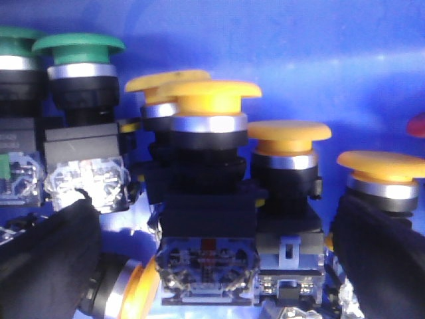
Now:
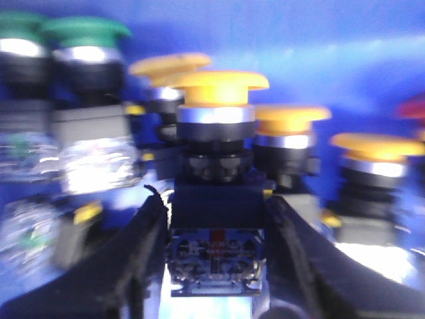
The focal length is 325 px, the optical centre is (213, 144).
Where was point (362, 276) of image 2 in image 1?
on the gripper
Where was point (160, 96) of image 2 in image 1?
[156, 114]
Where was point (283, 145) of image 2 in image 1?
[284, 166]
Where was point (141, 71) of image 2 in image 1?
[137, 88]
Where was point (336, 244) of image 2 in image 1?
hidden
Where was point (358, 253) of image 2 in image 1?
hidden
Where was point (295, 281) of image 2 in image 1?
on the gripper
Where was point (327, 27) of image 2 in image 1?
[329, 42]
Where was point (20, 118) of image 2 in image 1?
[11, 138]
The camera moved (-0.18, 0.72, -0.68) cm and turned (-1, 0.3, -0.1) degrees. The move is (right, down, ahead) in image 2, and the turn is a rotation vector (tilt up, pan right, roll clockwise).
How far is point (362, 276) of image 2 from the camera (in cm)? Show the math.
Match in image 1: it moves with the camera, so can't triangulate
Estimated depth ≈ 7.0 cm
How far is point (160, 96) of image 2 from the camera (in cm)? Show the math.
Match in image 1: (156, 114)
Lens distortion: small
With the camera's turn undone = (156, 114) rotated by (1, -0.3, 0.1) degrees = (154, 108)
Shift in y = 108 - 96 = 12 px
Pixels from centre = 108 - 144 = -36 px
Depth = (focal length · move down - pixels from centre · move ahead) / shift = (325 · 0.72 - (-36) · (-0.68)) / 12 = (234 - 24.48) / 12 = 209.52 / 12 = 17.5 cm
